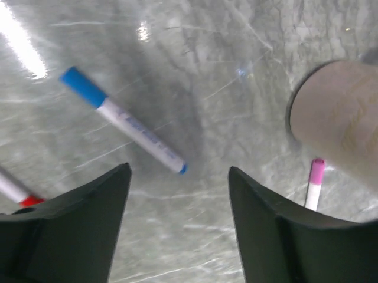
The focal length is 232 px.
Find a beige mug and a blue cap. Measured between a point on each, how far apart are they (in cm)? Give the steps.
Beige mug: at (337, 124), depth ≈ 16.7 cm
Blue cap: at (82, 87), depth ≈ 15.8 cm
Gap across the image ≈ 18.3 cm
Depth gap = 16.7 − 15.8 = 0.9 cm
Total distance = √(gap across the image² + depth gap²) = √(18.3² + 0.9²) = 18.3 cm
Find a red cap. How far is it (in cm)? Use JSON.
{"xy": [29, 200], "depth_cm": 18.6}
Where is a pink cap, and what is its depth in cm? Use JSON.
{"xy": [318, 171], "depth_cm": 26.3}
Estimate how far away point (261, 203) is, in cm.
8.6
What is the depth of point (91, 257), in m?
0.092
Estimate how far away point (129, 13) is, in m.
0.149
